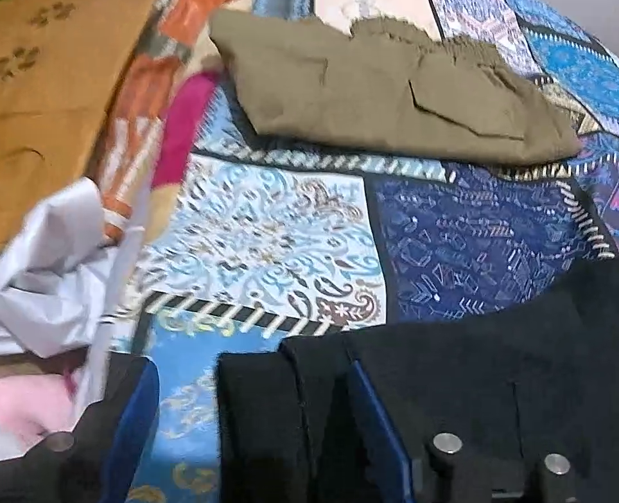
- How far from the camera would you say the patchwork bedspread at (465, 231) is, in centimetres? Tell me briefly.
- The range from the camera to the patchwork bedspread at (465, 231) is 26.2 centimetres.
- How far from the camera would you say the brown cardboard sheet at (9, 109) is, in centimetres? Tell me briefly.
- The range from the camera to the brown cardboard sheet at (9, 109) is 31.4 centimetres.
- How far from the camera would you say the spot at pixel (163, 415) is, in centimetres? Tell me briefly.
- The range from the camera to the spot at pixel (163, 415) is 13.8 centimetres.
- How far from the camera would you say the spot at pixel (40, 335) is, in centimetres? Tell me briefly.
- The range from the camera to the spot at pixel (40, 335) is 23.4 centimetres.
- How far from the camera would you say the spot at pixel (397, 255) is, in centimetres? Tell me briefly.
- The range from the camera to the spot at pixel (397, 255) is 22.7 centimetres.
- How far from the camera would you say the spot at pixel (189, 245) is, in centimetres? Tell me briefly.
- The range from the camera to the spot at pixel (189, 245) is 19.8 centimetres.
